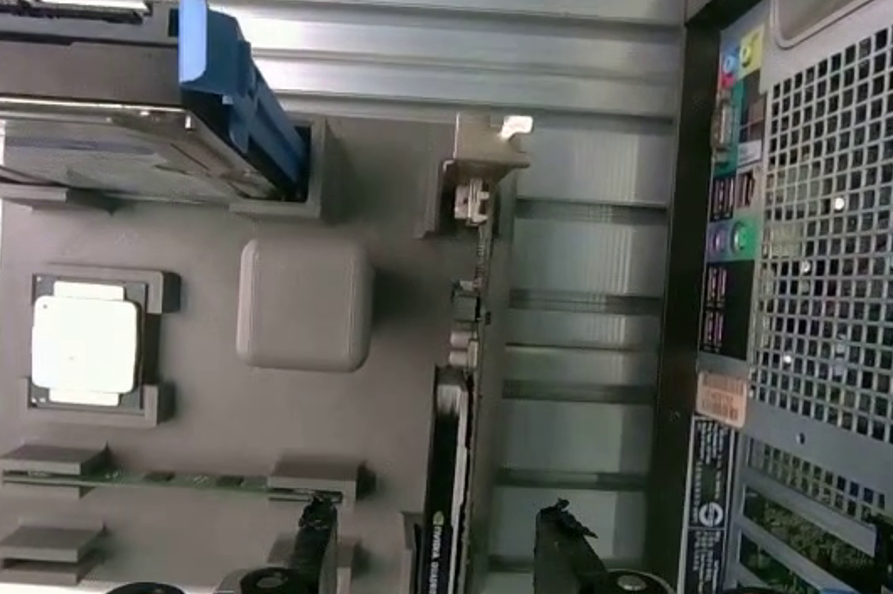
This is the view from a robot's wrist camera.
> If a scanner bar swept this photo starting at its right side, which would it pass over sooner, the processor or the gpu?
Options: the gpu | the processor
the gpu
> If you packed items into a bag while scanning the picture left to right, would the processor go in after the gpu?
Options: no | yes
no
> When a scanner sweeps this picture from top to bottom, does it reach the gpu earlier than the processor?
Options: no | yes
no
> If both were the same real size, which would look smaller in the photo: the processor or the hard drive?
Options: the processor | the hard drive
the processor
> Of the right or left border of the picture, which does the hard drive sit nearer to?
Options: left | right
left
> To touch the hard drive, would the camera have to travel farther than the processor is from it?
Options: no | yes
no
